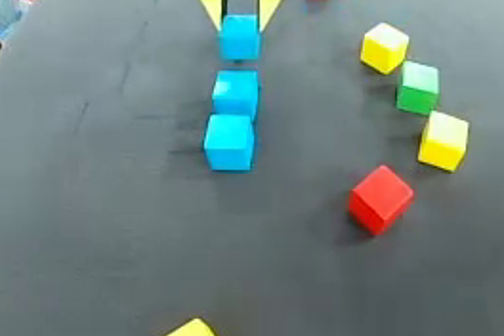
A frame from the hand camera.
1. On the screen, to get to the red cube at column 380, row 195, which vertical direction does the green cube at column 419, row 81 need to take?
[1] down [2] up
[1] down
2. In this wrist-camera shot, is the red cube at column 380, row 195 to the right or the left of the blue cube at column 228, row 134?
[1] left [2] right
[2] right
3. Pretend the robot grabs the green cube at column 419, row 81 and brings it to the blue cube at column 228, row 134. Does the gripper carry it left or right in the frame?
[1] right [2] left
[2] left
4. To end up at the end yellow cube at column 445, row 138, should the blue cube at column 228, row 134 be nudged left or right?
[1] right [2] left
[1] right
